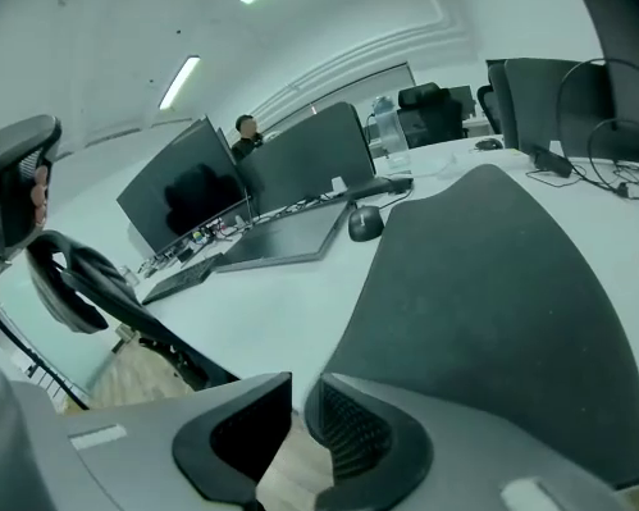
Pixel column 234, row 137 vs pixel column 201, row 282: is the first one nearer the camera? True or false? False.
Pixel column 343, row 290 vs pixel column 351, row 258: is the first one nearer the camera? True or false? True.
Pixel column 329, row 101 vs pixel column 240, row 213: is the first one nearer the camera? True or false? False.
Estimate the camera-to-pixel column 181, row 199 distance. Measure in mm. 689 mm.
